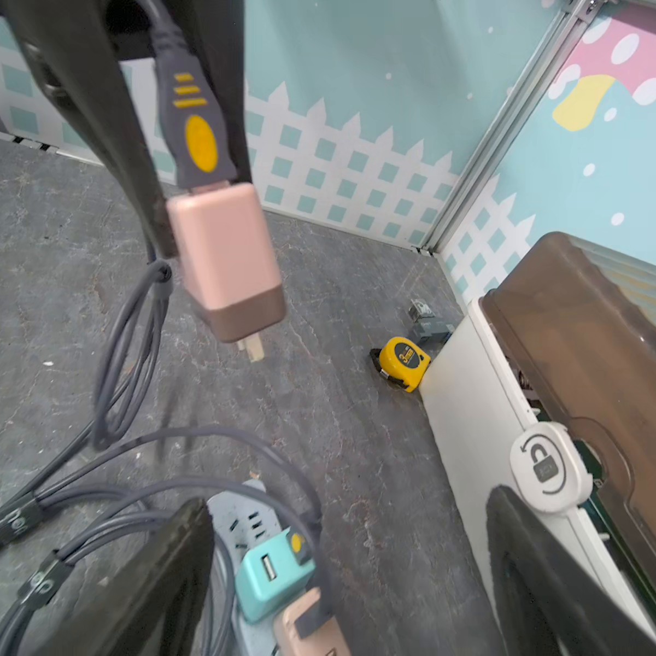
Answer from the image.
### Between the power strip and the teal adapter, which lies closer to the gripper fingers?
teal adapter

